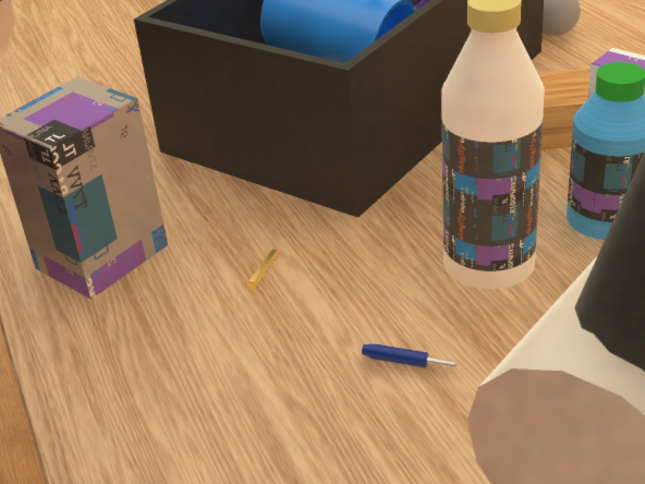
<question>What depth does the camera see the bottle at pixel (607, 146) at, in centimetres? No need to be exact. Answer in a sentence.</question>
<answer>The distance between the camera and the bottle at pixel (607, 146) comes out to 67 cm.</answer>
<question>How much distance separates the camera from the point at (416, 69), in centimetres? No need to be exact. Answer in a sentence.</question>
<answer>The point at (416, 69) has a depth from the camera of 76 cm.</answer>
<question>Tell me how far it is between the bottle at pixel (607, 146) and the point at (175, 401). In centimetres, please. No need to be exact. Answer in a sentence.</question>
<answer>Measured point to point, the bottle at pixel (607, 146) and the point at (175, 401) are 32 cm apart.</answer>
